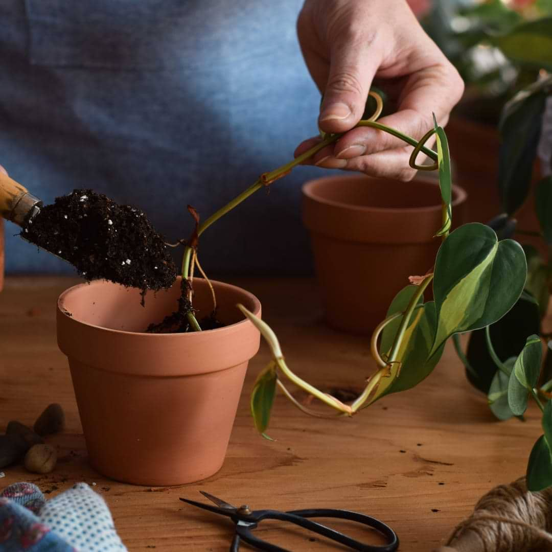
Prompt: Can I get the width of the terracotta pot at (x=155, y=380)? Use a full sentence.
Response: From the image, the width of the terracotta pot at (x=155, y=380) is estimated at 0.122m.

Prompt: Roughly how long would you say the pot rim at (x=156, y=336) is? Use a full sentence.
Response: The actual length of the pot rim at (x=156, y=336) is close to 0.120m.

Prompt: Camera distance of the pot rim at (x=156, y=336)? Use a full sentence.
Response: The pot rim at (x=156, y=336) lies at roughly 0.678m from the camera.

